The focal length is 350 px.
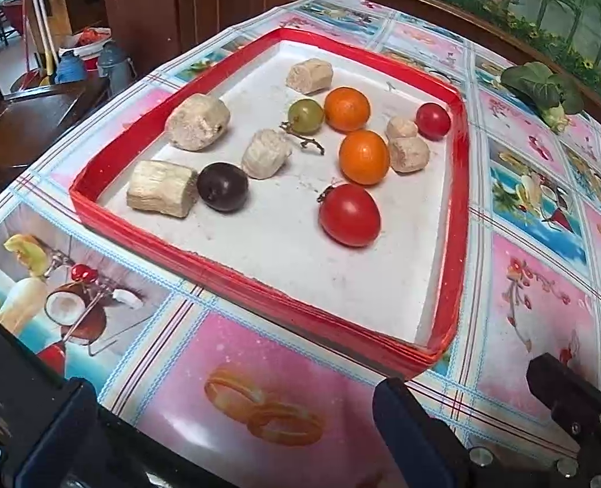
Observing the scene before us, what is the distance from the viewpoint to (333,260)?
0.186 meters

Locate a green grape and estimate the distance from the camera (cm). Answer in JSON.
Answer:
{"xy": [305, 116], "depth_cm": 23.8}

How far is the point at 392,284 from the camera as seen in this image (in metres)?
0.184

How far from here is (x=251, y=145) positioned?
0.656ft

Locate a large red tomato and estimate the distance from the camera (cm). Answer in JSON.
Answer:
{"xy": [349, 214], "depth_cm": 17.5}

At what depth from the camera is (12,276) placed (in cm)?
14.5

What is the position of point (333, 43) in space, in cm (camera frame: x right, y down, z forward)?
(4.3, -20.8, 32.3)

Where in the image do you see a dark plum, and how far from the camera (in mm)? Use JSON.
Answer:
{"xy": [222, 186], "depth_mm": 178}

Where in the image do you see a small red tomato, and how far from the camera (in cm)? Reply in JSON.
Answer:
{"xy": [432, 120], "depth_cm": 26.8}

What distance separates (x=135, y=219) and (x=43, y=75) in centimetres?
216.2

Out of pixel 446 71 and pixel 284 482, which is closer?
pixel 284 482

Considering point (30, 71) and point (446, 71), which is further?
point (30, 71)

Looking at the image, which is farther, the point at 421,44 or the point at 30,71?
the point at 30,71

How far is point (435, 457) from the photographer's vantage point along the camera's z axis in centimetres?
6.7

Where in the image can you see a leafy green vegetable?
[542, 90]

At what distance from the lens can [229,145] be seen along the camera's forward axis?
23.0 centimetres

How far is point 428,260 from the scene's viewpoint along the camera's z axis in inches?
7.89

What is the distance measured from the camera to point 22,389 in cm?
10.8

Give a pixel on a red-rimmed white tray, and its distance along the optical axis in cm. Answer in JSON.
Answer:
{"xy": [459, 207], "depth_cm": 20.1}

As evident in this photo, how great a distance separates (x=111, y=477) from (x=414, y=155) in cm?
25.4

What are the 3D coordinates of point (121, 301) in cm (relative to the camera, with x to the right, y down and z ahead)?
(-8.6, 2.7, 15.2)

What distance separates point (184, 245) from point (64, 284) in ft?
0.223

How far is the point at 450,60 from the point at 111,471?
61.1 centimetres
